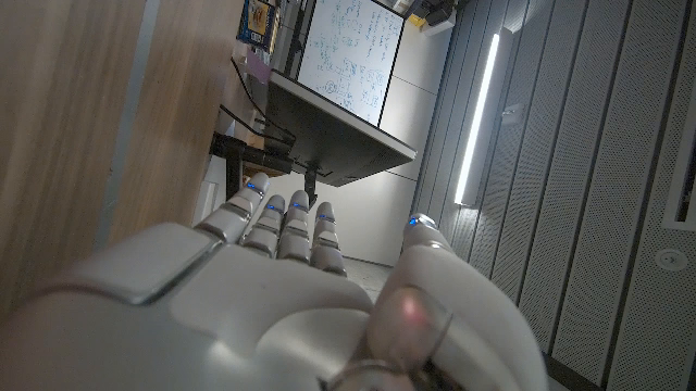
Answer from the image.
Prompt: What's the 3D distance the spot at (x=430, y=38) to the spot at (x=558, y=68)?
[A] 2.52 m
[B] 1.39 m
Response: [B] 1.39 m

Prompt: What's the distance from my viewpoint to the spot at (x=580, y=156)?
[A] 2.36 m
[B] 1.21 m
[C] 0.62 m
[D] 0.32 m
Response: [B] 1.21 m

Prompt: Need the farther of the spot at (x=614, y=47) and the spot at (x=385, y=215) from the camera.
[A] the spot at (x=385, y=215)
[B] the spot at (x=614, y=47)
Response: [A] the spot at (x=385, y=215)

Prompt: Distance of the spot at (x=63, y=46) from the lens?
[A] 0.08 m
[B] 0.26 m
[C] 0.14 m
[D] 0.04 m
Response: [C] 0.14 m

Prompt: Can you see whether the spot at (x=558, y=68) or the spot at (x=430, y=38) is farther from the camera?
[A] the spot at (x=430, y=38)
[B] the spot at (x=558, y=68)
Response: [A] the spot at (x=430, y=38)

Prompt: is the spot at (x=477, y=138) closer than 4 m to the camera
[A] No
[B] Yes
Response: [B] Yes

